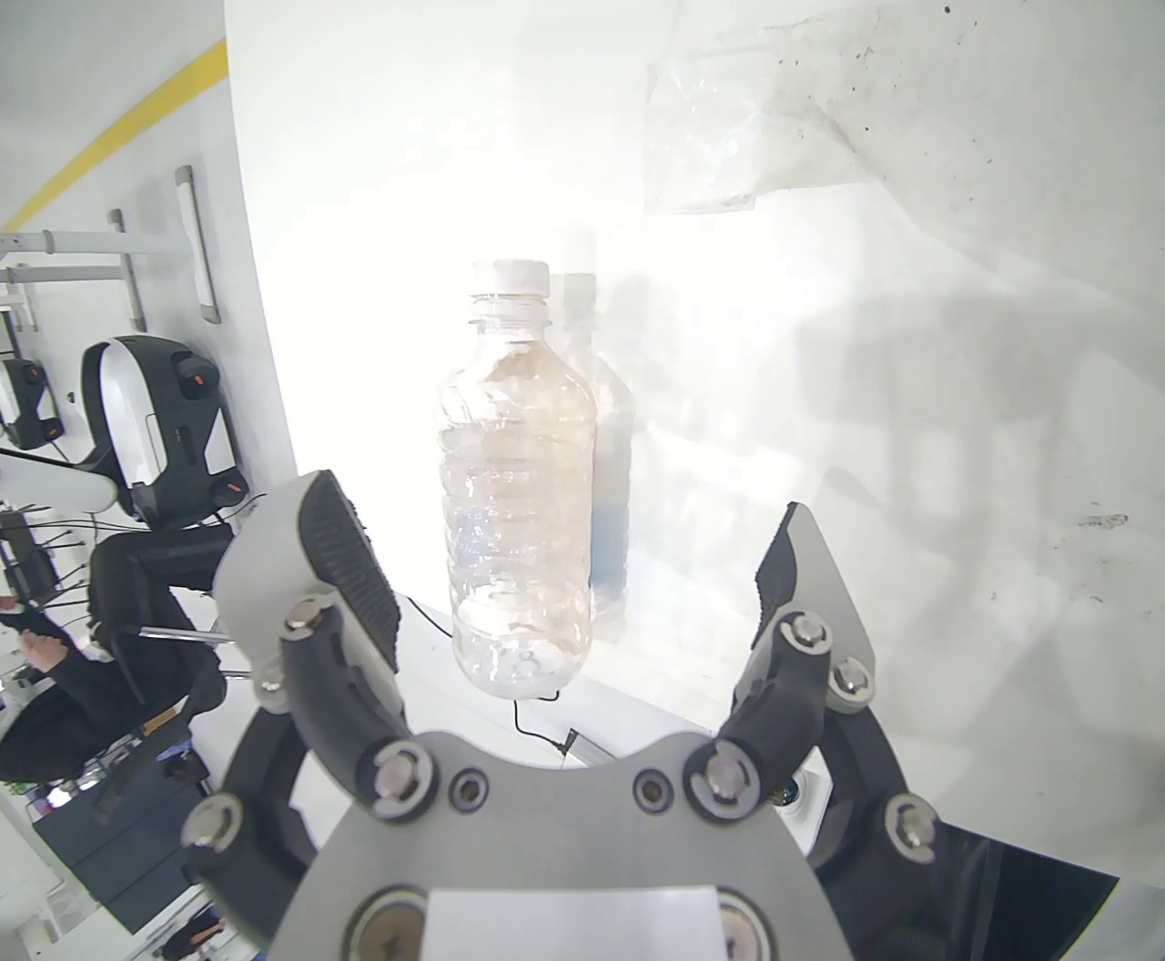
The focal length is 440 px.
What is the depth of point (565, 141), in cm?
16.2
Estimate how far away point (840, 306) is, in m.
0.137
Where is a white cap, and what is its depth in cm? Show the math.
Position in the image: (499, 278)
Opposite edges: (475, 276), (548, 279)
Size in pixels = √((548 - 475)² + (279 - 276)²) = 73 px
Physical size ≈ 2.6 cm
Distance = focal length × physical size / size in pixels = 440 × 2.6 / 73 = 15.7 cm
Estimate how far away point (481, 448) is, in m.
0.165
